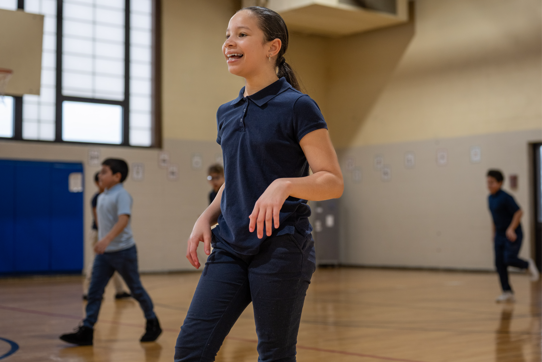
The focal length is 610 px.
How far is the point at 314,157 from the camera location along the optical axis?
1846 mm

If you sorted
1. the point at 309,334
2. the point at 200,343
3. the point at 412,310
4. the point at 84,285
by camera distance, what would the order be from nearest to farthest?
the point at 200,343, the point at 309,334, the point at 412,310, the point at 84,285

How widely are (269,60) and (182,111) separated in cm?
1040

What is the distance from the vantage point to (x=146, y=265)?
11.8 meters

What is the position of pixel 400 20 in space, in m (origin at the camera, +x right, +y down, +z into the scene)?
(2.63, -3.26, 12.52)

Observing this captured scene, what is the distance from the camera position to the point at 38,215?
10.7 m

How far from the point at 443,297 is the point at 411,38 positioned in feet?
21.7

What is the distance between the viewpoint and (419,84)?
12.7 meters

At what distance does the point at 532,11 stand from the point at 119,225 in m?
9.04

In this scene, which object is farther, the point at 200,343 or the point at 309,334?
the point at 309,334

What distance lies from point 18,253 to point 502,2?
9803 mm

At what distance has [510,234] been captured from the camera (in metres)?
7.35

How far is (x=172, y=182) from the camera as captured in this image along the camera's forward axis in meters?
12.1

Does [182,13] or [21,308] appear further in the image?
[182,13]

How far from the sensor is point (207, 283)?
189cm

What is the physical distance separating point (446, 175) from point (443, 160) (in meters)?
0.29

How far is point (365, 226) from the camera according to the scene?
44.5 feet

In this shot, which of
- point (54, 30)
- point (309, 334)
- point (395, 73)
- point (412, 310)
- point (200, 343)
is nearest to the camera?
point (200, 343)

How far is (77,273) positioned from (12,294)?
8.62 ft

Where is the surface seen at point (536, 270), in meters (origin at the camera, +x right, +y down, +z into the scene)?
(3.92, 1.32, 9.05)

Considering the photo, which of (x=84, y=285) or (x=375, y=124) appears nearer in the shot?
(x=84, y=285)

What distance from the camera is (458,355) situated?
4418 millimetres

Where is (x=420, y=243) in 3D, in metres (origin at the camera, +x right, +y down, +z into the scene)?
(3.06, 1.29, 12.59)
